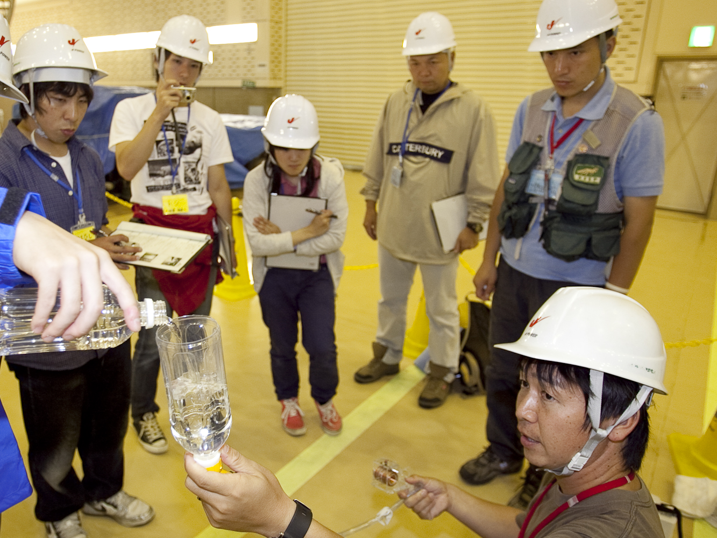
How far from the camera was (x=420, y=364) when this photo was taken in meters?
4.38

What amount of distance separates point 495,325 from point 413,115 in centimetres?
159

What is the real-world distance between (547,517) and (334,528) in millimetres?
1448

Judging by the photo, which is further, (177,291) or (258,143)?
(258,143)

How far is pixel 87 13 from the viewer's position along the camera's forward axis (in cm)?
1706

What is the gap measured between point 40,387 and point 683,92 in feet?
35.9

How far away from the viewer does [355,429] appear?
3.62m

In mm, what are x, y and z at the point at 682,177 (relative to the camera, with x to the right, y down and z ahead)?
(5763, -1667, 10267)

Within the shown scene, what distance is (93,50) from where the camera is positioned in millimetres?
17951

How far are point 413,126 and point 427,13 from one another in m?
0.76

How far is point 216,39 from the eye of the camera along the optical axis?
1417cm

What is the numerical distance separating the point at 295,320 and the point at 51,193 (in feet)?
5.70

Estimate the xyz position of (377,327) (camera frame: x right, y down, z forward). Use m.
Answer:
(0.15, 0.56, 5.03)

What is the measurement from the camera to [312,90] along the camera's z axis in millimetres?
13680

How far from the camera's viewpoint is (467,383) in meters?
4.17

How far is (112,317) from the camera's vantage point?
124 centimetres

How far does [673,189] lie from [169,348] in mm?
11197

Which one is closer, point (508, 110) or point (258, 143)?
point (258, 143)

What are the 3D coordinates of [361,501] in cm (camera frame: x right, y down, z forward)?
(0, 132, 297)

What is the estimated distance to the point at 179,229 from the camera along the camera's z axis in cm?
305

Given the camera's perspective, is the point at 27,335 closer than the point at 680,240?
Yes

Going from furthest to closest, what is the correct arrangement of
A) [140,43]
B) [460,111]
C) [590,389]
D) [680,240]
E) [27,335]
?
[140,43]
[680,240]
[460,111]
[590,389]
[27,335]

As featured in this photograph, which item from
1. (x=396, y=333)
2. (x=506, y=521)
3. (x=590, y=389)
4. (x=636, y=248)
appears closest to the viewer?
(x=590, y=389)
